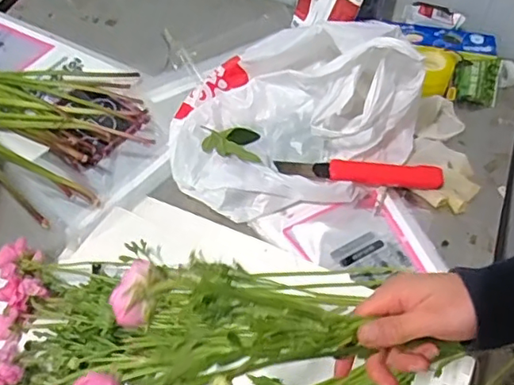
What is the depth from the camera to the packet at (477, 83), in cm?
81.1
